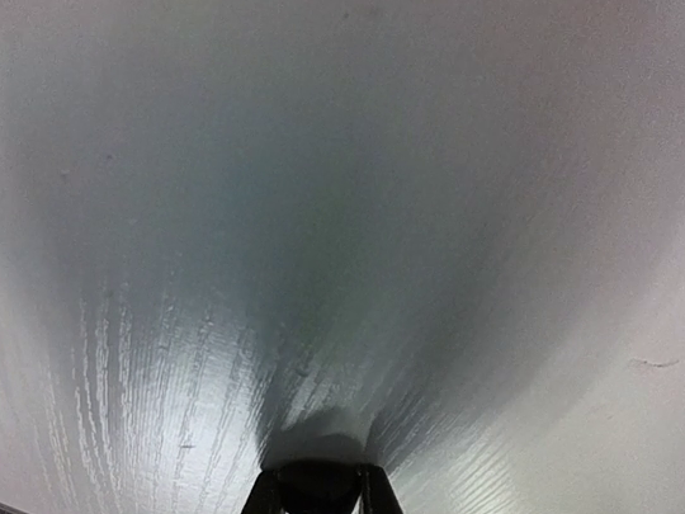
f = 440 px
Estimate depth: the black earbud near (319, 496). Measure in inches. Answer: It's about 3.3 inches away.
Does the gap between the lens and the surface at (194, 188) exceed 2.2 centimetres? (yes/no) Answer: Yes.
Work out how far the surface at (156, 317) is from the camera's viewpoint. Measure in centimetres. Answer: The depth is 6.3 centimetres.
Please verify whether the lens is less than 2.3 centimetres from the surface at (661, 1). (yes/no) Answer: No.
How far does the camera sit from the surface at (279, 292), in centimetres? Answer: Roughly 6.2 centimetres.
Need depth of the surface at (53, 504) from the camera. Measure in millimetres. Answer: Somewhere near 108 millimetres.
